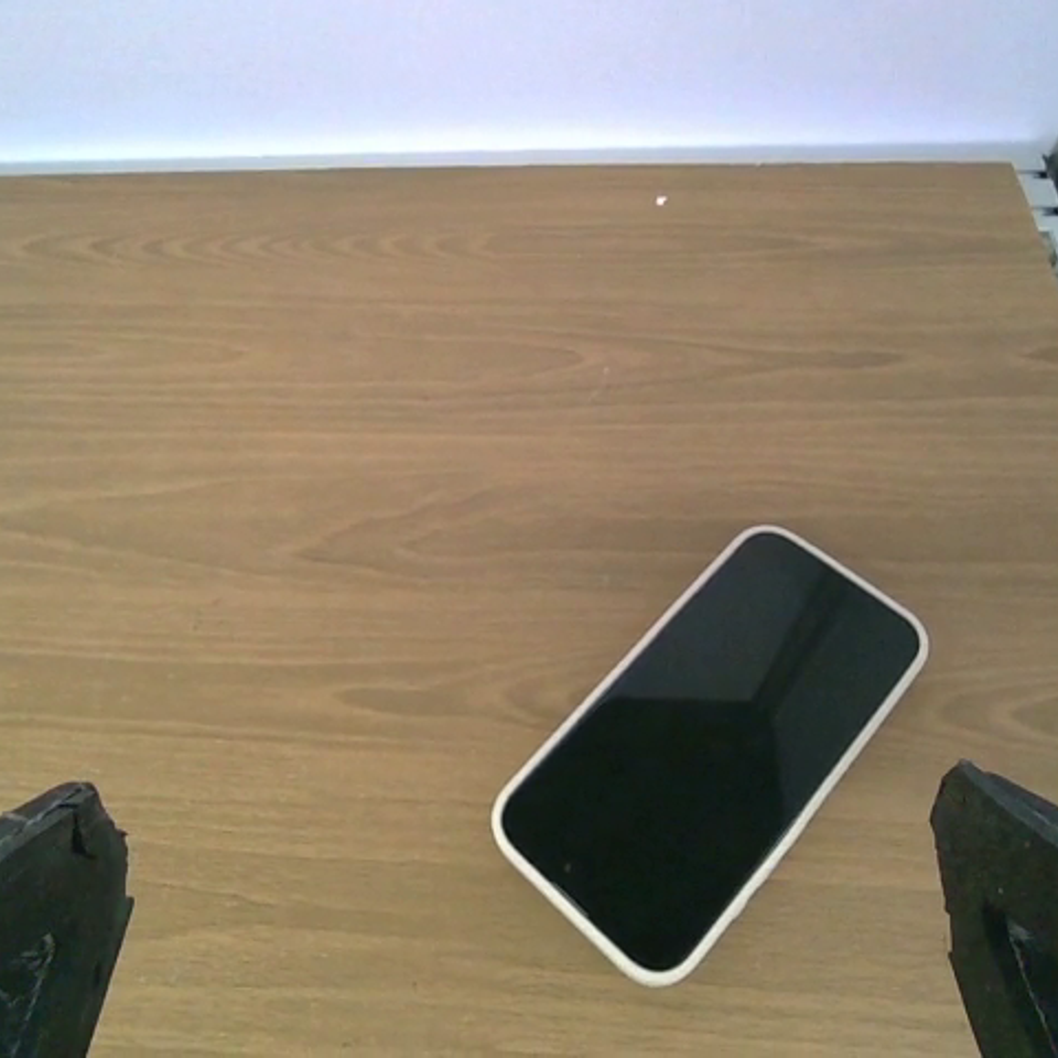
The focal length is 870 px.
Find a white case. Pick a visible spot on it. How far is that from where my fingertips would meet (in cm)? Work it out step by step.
Where the fingertips would meet: at (530, 829), depth ≈ 9.6 cm
White case: at (710, 750), depth ≈ 27.5 cm
Forward = object depth − fingertip depth = 27.5 − 9.6 = 17.9 cm
Right of the fingertips ≈ 5.9 cm
Down from the fingertips ≈ 3.7 cm
Total distance = √(forward² + right² + down²) = √(17.9² + 5.9² + 3.7²) = 19.2 cm
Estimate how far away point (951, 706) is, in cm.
28.7
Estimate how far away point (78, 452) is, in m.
0.370
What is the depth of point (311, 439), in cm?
36.5
